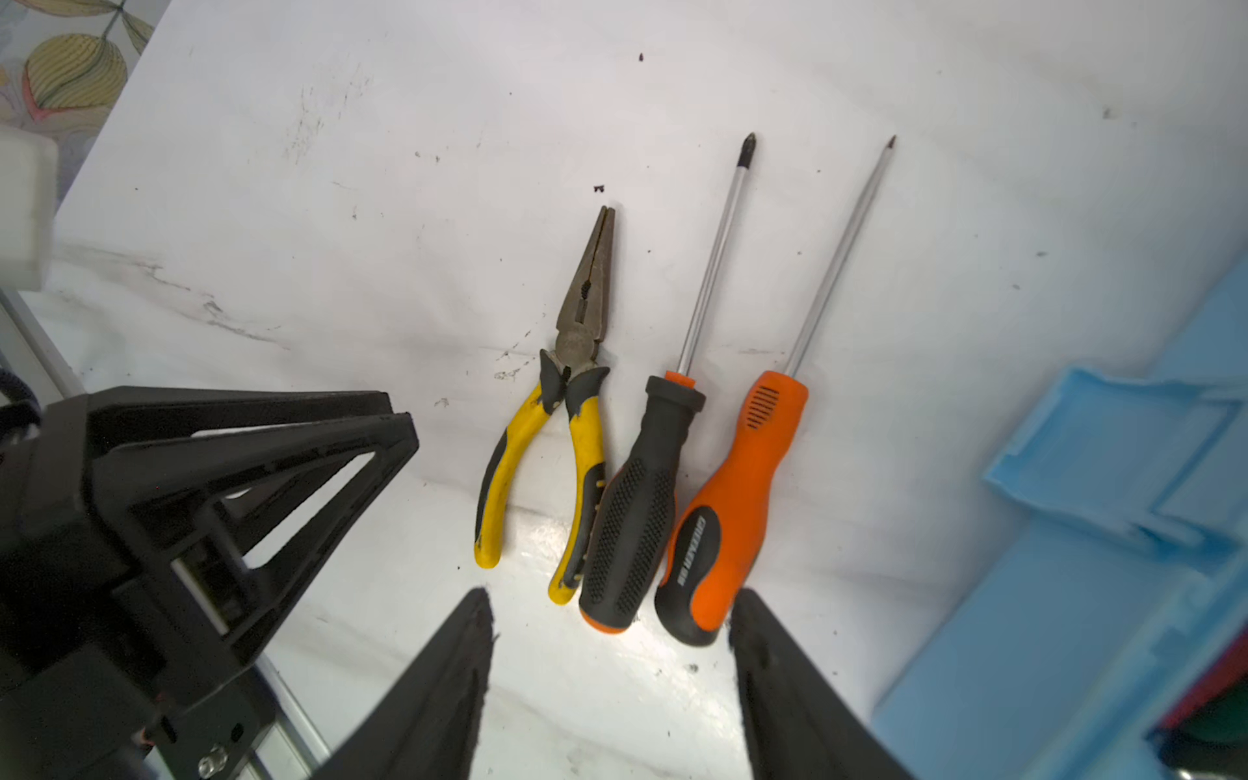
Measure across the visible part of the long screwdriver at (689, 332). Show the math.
True span: about 19.6 cm
Edges: (602, 630), (747, 136)
Span in pixels = sqrt((747 - 602)^2 + (630 - 136)^2) = 515 px
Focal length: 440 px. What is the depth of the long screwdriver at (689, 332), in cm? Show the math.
Depth = focal length * true span / span in pixels = 440 * 19.6 / 515 = 16.7 cm
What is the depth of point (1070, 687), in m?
0.10
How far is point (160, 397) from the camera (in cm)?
13.7
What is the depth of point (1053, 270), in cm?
16.1
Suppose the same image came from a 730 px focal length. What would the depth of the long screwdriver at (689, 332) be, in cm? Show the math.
Depth = focal length * true span / span in pixels = 730 * 19.6 / 515 = 27.8 cm
